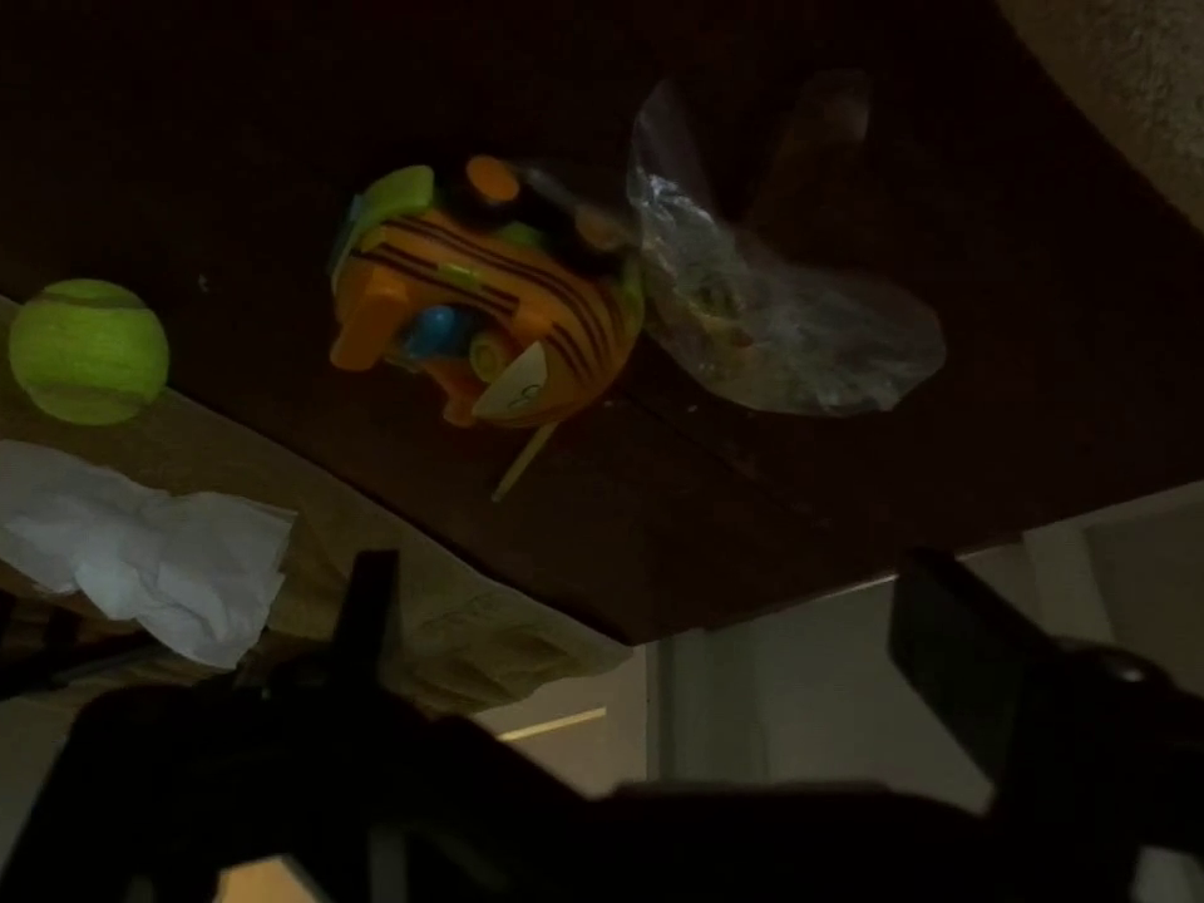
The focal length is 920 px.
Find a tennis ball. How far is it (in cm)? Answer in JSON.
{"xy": [90, 351], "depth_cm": 37.0}
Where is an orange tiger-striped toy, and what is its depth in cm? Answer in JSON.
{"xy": [487, 314], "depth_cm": 32.5}
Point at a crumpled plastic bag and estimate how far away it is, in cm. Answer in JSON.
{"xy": [786, 314], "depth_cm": 32.2}
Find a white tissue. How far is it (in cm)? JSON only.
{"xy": [136, 546], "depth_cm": 51.9}
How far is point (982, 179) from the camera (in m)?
0.32
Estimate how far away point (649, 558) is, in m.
0.56
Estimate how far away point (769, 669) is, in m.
1.90
